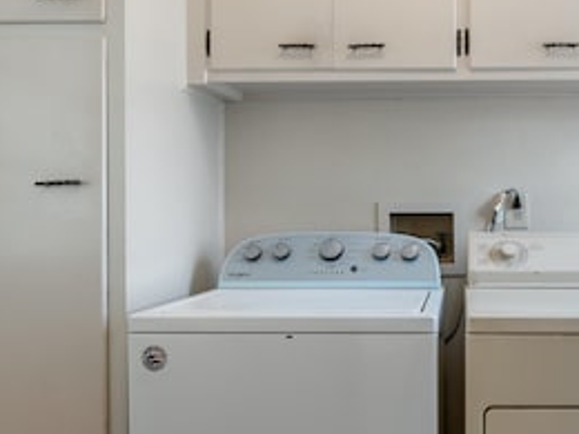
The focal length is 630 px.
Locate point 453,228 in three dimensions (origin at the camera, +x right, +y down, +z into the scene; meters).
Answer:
(0.56, 0.04, 2.11)

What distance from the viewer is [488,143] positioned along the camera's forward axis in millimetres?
2093

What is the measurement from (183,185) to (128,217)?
1.11 feet

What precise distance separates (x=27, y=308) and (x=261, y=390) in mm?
683

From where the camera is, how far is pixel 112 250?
1717 millimetres

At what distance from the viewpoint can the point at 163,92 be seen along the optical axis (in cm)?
190

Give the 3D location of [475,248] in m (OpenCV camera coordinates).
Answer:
(0.58, 0.10, 1.90)

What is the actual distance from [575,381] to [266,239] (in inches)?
42.2

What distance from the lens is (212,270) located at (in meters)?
2.28

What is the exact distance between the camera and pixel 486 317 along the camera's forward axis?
51.1 inches

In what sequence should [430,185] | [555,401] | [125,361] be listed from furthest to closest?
1. [430,185]
2. [125,361]
3. [555,401]

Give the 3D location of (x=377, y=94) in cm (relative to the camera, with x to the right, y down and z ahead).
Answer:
(31, -42, 217)

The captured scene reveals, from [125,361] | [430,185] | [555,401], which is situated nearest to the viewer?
[555,401]

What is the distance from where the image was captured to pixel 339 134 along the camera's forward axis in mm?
2236

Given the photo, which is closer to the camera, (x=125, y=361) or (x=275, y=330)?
(x=275, y=330)

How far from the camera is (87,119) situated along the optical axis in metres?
1.73

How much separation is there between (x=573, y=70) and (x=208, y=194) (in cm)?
124

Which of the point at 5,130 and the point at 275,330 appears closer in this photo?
the point at 275,330

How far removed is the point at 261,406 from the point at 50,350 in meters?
0.62

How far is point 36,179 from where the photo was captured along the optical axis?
1.76 meters

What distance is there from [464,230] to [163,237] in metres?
0.94

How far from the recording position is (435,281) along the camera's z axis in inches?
72.7
